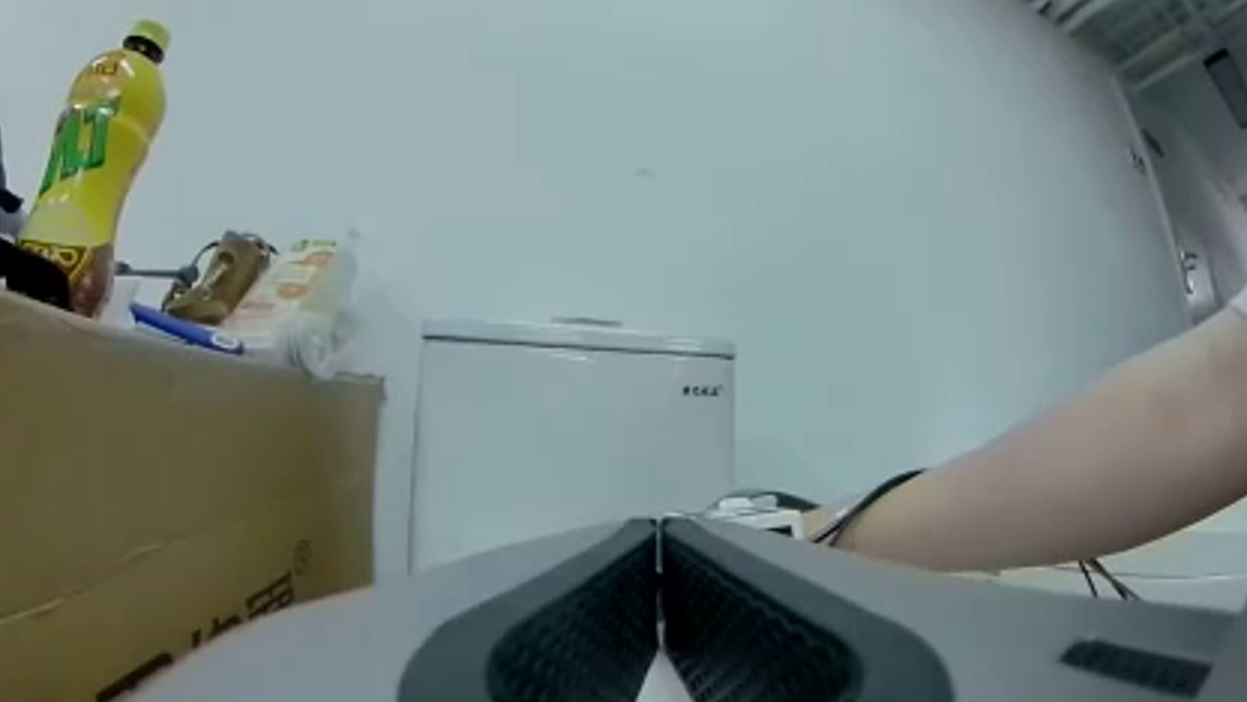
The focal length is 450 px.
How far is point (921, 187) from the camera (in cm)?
101.0
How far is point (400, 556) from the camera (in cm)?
55.9
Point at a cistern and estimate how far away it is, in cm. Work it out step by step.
Pixel: (574, 433)
Opposite edges: (413, 446), (731, 452)
Span in pixels = √((731 − 413)² + (452 − 446)²) = 318 px
True span ≈ 34.4 cm
Depth = focal length × true span / span in pixels = 450 × 34.4 / 318 = 48.7 cm
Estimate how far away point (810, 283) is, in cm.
85.3
